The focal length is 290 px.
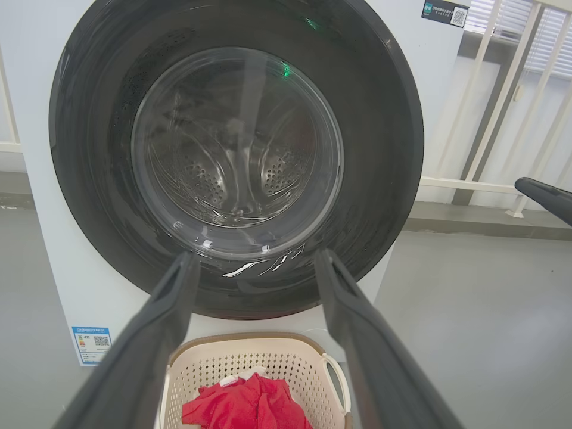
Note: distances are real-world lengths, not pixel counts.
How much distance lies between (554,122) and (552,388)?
1.543 metres

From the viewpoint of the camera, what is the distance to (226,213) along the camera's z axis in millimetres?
502

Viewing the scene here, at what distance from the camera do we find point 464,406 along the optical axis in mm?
623

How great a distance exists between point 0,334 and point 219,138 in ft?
2.374

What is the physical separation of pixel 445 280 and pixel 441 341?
0.364 m

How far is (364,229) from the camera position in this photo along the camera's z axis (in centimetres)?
46.0

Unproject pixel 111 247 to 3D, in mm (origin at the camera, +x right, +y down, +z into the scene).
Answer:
(-264, 51, 421)

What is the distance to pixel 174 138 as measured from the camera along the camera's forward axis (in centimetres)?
43.9

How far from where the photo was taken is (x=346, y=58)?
0.367m

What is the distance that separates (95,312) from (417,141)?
1.971ft

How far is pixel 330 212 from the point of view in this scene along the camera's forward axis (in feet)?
1.537

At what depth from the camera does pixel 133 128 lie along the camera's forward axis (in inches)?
15.55

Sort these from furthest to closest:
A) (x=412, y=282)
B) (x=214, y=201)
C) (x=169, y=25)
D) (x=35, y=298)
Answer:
(x=412, y=282) > (x=35, y=298) > (x=214, y=201) > (x=169, y=25)

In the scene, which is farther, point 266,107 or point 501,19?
point 501,19

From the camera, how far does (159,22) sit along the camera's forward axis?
0.327m

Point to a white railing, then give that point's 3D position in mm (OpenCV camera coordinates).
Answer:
(510, 89), at (1158, -647, 1551)

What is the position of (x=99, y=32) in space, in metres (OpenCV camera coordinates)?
(-0.210, -0.207, 0.317)

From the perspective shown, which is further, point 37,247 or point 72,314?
point 37,247
